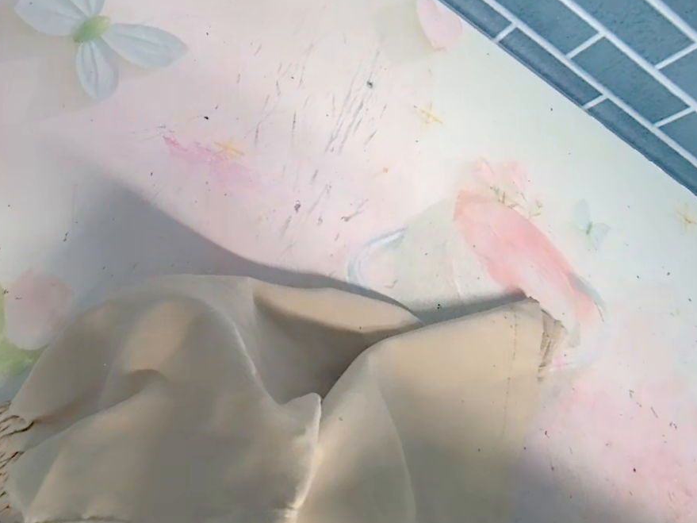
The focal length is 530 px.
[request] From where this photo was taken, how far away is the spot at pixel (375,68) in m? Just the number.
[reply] 0.508
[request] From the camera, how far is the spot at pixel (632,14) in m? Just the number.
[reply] 0.558
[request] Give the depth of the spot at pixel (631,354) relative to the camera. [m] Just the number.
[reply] 0.594
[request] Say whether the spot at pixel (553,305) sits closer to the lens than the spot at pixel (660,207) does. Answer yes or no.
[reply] yes
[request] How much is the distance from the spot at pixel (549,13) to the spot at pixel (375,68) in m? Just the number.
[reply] 0.175
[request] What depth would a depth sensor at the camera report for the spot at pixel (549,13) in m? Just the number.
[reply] 0.567
